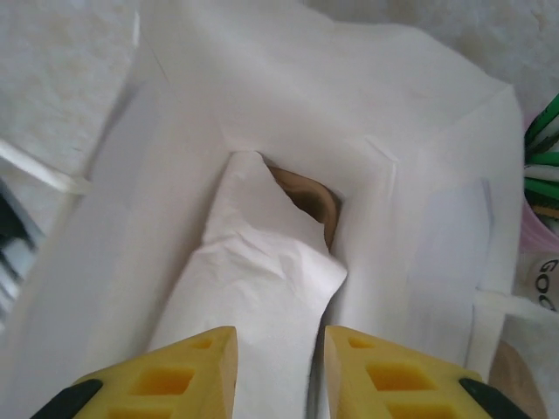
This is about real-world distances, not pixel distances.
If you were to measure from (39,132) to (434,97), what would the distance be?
391 millimetres

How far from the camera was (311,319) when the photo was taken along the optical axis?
221mm

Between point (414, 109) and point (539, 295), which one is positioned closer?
point (414, 109)

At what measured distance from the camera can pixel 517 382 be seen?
27.3cm

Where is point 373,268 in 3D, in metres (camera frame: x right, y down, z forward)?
(0.048, 0.028, 0.177)

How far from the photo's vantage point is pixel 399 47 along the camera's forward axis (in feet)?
0.349

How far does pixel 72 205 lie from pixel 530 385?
347mm

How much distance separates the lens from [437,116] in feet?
0.393

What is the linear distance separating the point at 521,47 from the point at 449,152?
39.3cm

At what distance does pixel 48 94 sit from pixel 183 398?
0.411 metres

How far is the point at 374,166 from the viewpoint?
7.24 inches

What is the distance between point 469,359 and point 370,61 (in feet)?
0.319

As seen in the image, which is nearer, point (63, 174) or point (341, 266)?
point (63, 174)

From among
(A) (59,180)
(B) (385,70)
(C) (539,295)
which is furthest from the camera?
(C) (539,295)

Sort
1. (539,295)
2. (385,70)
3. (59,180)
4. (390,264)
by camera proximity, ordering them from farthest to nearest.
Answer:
(539,295) → (390,264) → (385,70) → (59,180)

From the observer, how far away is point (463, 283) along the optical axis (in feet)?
0.350

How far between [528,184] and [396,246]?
0.116 m

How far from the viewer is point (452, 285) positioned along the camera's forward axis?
0.111m

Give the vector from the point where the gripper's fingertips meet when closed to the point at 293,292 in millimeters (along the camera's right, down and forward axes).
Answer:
(9, 16, 128)

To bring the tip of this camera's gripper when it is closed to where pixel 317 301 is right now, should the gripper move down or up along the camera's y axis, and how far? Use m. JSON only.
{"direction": "down", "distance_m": 0.022}

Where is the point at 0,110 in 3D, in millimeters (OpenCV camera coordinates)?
(-293, -108, 357)

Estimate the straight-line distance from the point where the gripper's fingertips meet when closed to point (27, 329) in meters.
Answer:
0.070

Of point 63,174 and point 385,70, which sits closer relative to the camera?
point 63,174

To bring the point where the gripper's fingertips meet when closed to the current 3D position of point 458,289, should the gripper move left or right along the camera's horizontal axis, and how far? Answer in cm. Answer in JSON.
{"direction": "right", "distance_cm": 5.6}

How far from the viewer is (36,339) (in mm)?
98

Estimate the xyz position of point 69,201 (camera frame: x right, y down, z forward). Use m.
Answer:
(-0.057, -0.003, 0.093)

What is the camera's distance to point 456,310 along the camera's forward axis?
10.6 centimetres
